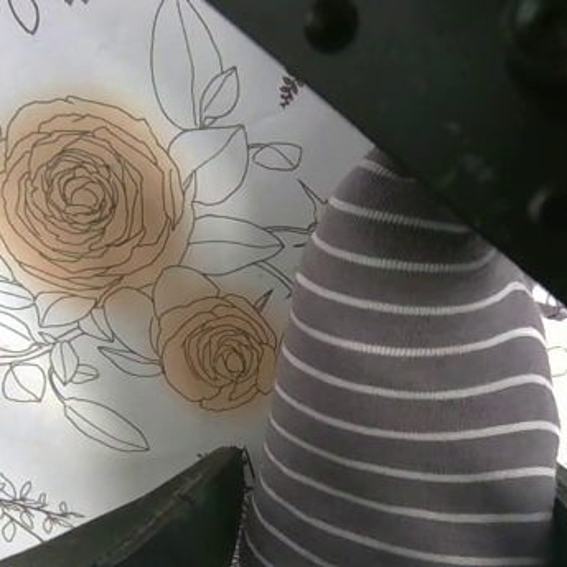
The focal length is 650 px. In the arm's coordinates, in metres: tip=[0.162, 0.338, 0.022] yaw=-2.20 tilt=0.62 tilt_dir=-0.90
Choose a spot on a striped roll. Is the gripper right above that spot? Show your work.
Striped roll: at (414, 435)
Going straight down, the gripper lands at: (375, 459)
Offset right in the image ≈ -0.001 m
Offset up in the image ≈ 0.022 m
Image right, in the arm's axes = (cos(yaw), sin(yaw)) = (cos(-2.20), sin(-2.20)) = (-0.589, -0.808)
Image up, in the arm's axes = (-sin(yaw), cos(yaw)) = (0.808, -0.589)
Move = offset right × image right + offset up × image up = -0.001 × (-0.589, -0.808) + 0.022 × (0.808, -0.589) = (0.018, -0.012) m
Target = tip + move = (0.162, 0.338) + (0.018, -0.012) = (0.180, 0.326) m
Distance to move = √(0.018² + (-0.012)²) = 0.022 m
Lined up (within 0.02 m)? 0.022 ≥ 0.02, so no
